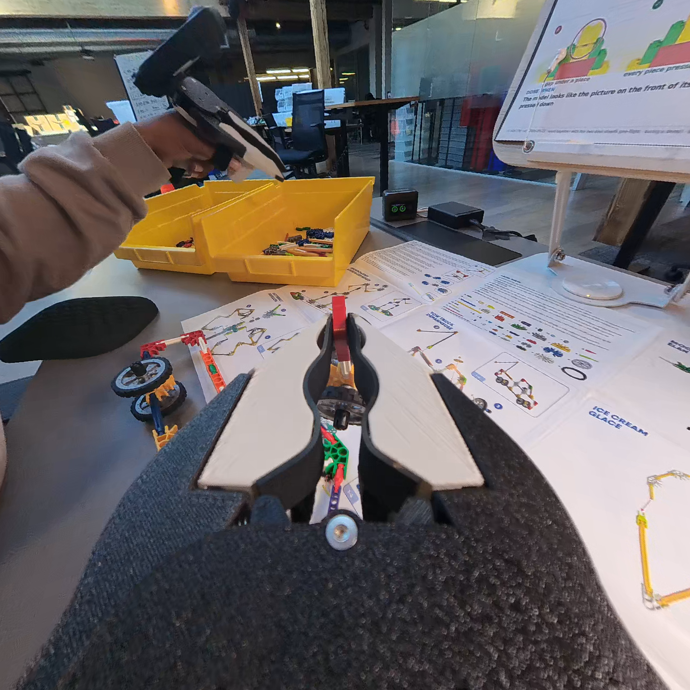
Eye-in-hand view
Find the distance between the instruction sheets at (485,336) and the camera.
Around 32.3 cm
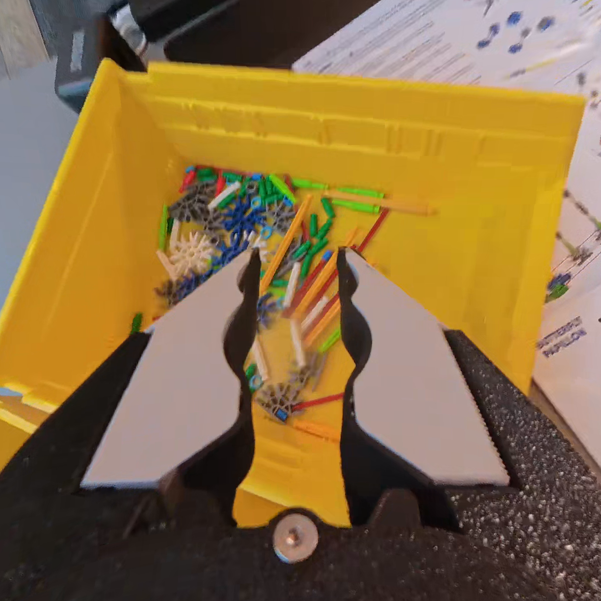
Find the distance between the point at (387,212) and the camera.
Around 28.9 cm
